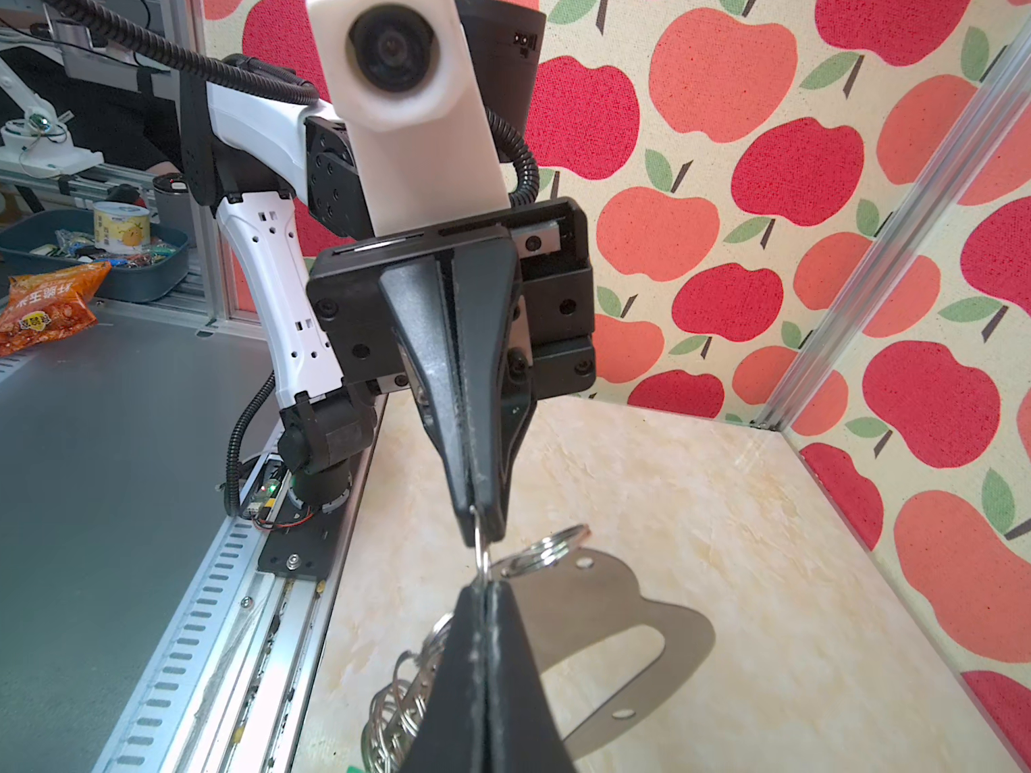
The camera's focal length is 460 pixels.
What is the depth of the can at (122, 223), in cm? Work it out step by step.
True span ~ 7.6 cm
Edges: (122, 203), (122, 252)
Span in the image = 252 - 203 = 49 px
Depth = focal length * true span / span in the image = 460 * 7.6 / 49 = 71.3 cm
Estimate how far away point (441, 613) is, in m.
0.458
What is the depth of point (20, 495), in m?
0.463
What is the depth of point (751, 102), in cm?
61.0
